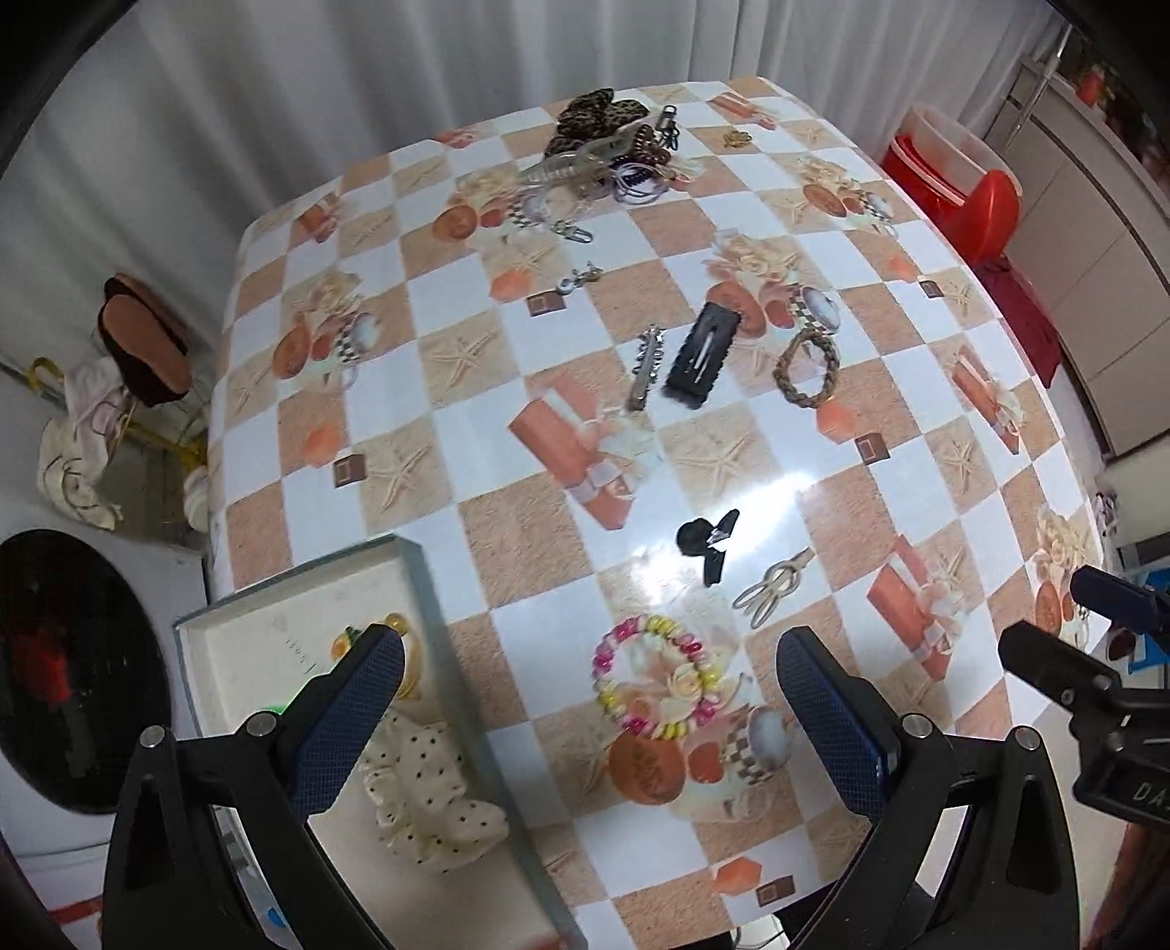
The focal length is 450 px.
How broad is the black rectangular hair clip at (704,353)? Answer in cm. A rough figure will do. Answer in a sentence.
The black rectangular hair clip at (704,353) measures 3 centimeters across.
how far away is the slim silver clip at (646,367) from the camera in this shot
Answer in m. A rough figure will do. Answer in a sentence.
Relative to the camera, the slim silver clip at (646,367) sits at a depth of 0.28 meters.
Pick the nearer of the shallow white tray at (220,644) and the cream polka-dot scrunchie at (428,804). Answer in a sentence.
Measured from the camera, the closer of the shallow white tray at (220,644) and the cream polka-dot scrunchie at (428,804) is the cream polka-dot scrunchie.
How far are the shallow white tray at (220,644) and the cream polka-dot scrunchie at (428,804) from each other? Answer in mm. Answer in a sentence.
As the crow flies, the shallow white tray at (220,644) to the cream polka-dot scrunchie at (428,804) is 209 millimeters.
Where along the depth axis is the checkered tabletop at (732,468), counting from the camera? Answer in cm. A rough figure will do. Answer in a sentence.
The depth of the checkered tabletop at (732,468) is 26 centimeters.
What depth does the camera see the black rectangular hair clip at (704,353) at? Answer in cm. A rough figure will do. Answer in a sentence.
In this image, the depth of the black rectangular hair clip at (704,353) is roughly 28 centimeters.
